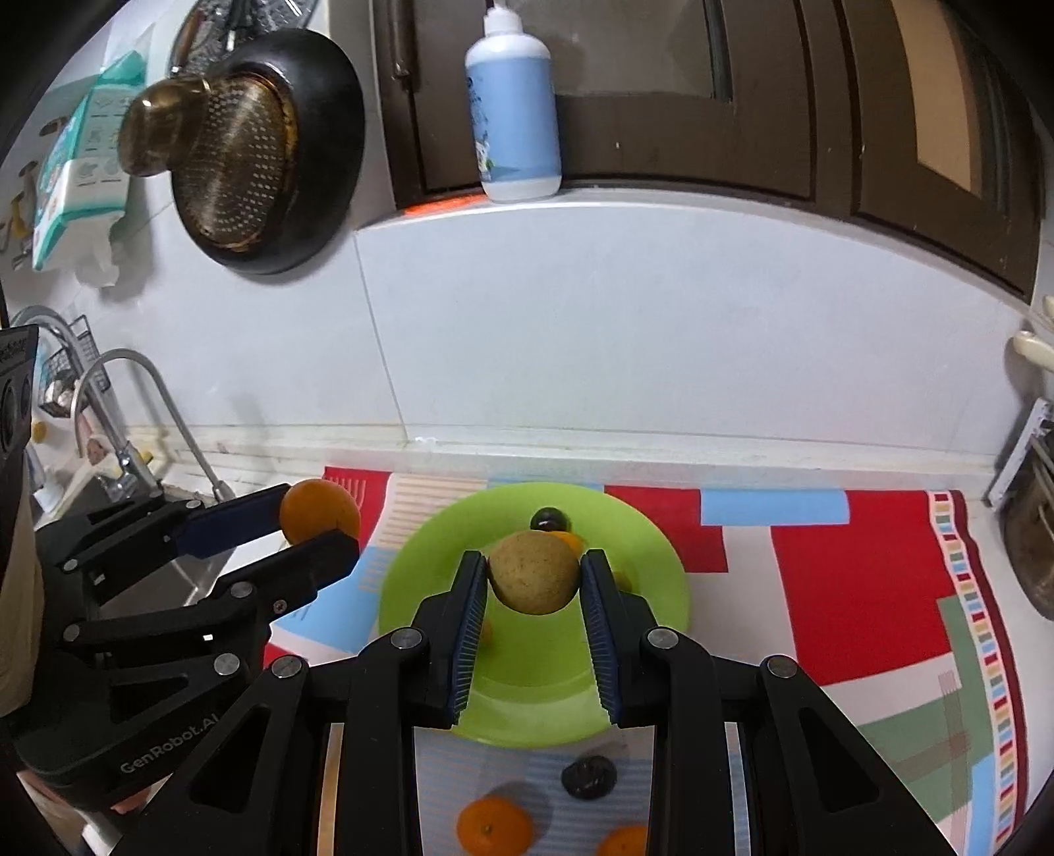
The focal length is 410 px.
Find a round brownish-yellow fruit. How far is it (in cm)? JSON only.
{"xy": [533, 572], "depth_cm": 10.9}
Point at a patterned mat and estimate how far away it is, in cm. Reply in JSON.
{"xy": [856, 579], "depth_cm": 24.8}
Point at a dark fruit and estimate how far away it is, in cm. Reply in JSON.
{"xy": [589, 776], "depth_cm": 16.2}
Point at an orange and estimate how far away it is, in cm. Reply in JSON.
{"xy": [319, 513], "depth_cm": 13.4}
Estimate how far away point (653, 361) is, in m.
0.290
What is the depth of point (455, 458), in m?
0.366
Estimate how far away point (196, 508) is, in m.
0.115
